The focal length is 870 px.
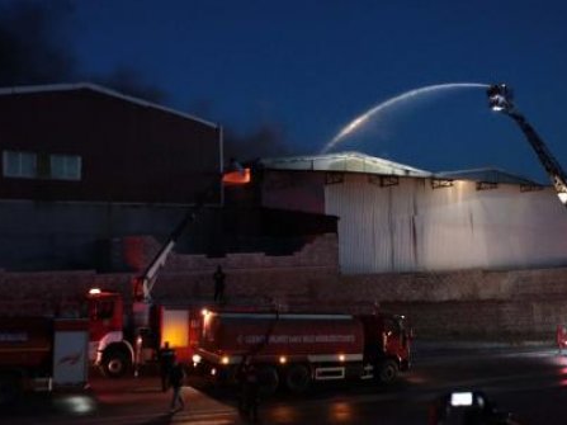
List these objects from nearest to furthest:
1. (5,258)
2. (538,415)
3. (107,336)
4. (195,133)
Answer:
(538,415)
(107,336)
(5,258)
(195,133)

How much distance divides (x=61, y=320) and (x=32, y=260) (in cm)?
1398

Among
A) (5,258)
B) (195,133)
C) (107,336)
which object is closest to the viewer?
(107,336)

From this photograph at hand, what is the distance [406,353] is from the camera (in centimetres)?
2691

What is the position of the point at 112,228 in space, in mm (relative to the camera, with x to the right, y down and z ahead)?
(-7449, 717, 37579)

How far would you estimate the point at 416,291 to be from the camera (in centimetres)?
4011

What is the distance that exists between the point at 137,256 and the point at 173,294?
208 centimetres

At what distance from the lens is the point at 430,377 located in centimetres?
2753

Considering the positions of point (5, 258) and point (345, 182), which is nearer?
point (5, 258)

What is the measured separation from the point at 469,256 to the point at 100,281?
22802 millimetres

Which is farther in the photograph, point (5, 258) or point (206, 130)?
point (206, 130)

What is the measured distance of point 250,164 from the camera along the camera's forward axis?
4400 cm

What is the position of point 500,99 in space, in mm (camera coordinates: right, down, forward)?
(8423, -4388, 34091)

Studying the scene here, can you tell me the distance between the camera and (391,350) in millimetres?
26519

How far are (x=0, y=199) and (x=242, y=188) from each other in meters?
12.1

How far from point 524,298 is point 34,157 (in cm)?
2413

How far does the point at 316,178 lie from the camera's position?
4208 centimetres

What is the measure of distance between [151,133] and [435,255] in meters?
16.1

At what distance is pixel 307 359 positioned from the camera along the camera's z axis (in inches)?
969

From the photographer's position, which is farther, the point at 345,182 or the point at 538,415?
the point at 345,182

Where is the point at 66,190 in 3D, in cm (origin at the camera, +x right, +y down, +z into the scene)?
(-922, -92, 3664)

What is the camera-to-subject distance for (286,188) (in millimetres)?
42654

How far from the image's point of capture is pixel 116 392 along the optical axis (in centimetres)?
2316
